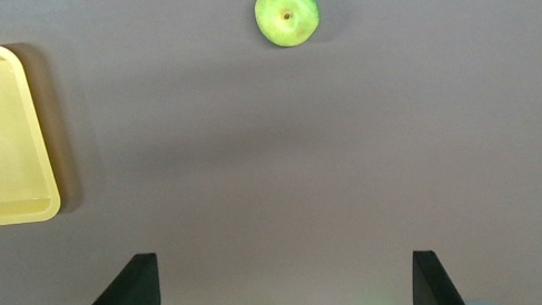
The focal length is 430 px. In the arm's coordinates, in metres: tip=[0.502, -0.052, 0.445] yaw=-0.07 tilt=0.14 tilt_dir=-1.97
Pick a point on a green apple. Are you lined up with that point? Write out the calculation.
Green apple: pixel (285, 7)
Going straight down, the gripper lands at: (317, 66)
Error right in the picture ≈ -0.036 m
Error up in the picture ≈ 0.083 m
Picture right, in the arm's axes = (cos(yaw), sin(yaw)) = (cos(-0.07), sin(-0.07)) = (0.998, -0.070)
Picture up, in the arm's axes = (-sin(yaw), cos(yaw)) = (0.070, 0.998)
Move = error right · picture right + error up · picture up = -0.036 · (0.998, -0.070) + 0.083 · (0.070, 0.998) = (-0.030, 0.085) m
New position = tip + move = (0.502, -0.052) + (-0.030, 0.085) = (0.472, 0.033) m
Length of the move = √((-0.030)² + 0.085²) = 0.090 m
Lined up (within 0.02 m)? 0.090 ≥ 0.02, so no
